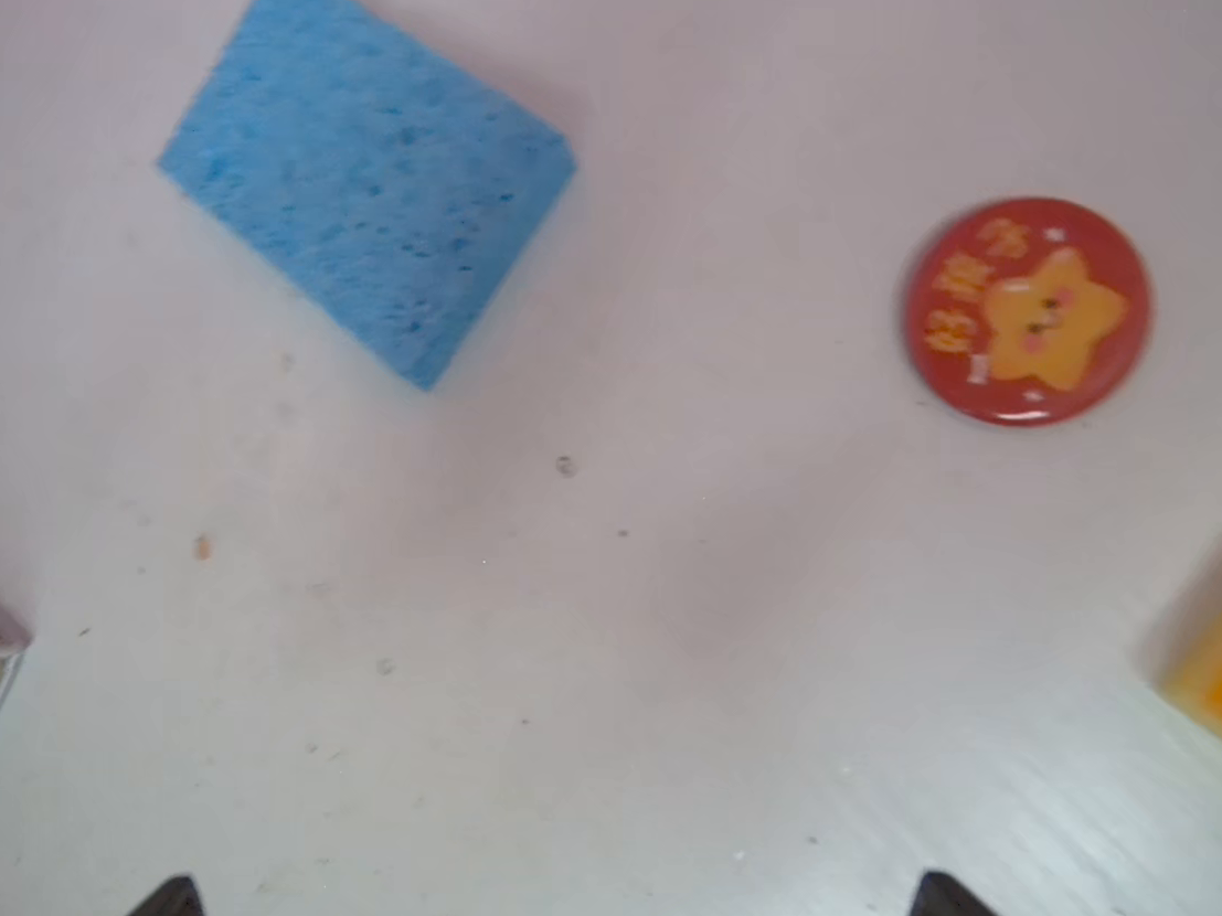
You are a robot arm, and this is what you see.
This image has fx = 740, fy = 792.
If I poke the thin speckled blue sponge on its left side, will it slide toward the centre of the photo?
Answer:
yes
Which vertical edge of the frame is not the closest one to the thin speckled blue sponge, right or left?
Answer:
right
